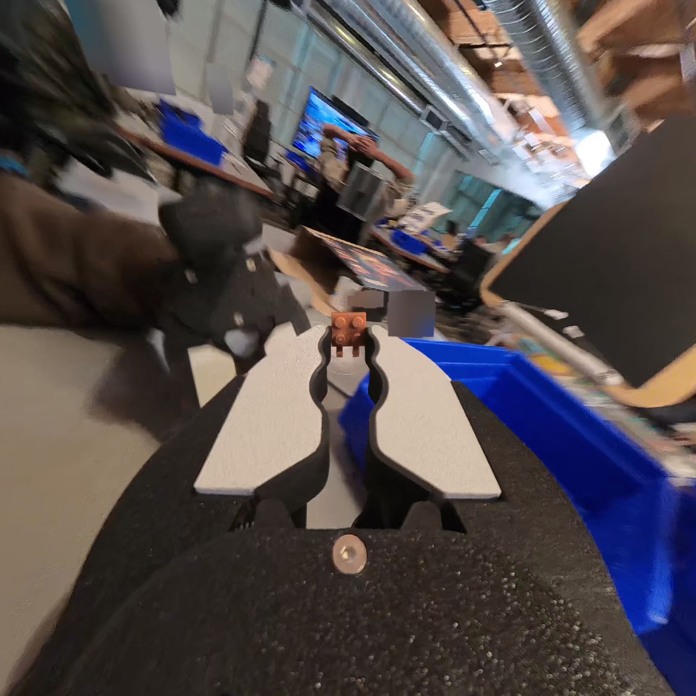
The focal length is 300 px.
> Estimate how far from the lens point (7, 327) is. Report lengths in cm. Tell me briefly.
From the viewpoint of this photo, point (7, 327) is 24.4 centimeters away.
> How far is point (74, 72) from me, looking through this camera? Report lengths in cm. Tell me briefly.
Looking through the camera, point (74, 72) is about 124.7 centimeters away.
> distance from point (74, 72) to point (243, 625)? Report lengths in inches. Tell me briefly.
The distance separating point (74, 72) and point (243, 625) is roughly 80.2 inches.
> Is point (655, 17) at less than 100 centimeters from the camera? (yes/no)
No
